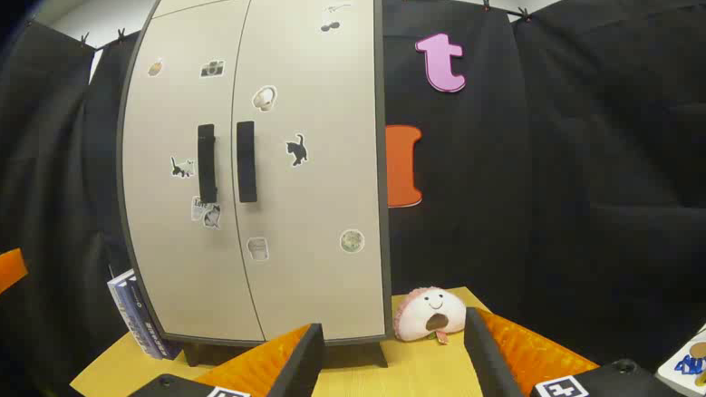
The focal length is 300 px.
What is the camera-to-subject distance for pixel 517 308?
3.640 feet

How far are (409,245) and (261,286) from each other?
67.2cm

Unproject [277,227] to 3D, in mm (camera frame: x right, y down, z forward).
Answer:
(-142, 60, 531)

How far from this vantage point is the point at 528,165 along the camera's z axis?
3.425 feet

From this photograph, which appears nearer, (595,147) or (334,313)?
(334,313)

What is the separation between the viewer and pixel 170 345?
1.879 ft

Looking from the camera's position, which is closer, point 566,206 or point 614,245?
point 614,245

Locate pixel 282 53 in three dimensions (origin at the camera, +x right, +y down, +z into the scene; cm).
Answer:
(-14.4, -31.1, 48.3)

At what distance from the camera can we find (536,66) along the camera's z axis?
35.31 inches

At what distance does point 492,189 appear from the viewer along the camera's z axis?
3.528 ft

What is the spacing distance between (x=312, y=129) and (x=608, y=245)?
38.27 inches

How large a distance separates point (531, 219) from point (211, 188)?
114.4 cm

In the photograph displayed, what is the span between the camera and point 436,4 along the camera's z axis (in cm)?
99.7

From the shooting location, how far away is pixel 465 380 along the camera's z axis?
529mm

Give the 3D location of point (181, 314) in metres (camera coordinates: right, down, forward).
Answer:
(-0.413, 0.301, 0.546)

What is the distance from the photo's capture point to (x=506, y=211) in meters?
1.083

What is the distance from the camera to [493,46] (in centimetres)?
102.3

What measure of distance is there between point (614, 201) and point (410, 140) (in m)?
0.776

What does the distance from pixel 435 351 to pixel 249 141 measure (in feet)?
2.424

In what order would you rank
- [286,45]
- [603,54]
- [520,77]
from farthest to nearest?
[520,77] → [603,54] → [286,45]

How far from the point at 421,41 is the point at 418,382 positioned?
4.336 feet

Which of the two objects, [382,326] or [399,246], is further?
[399,246]

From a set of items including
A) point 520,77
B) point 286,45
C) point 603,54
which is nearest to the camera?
point 286,45
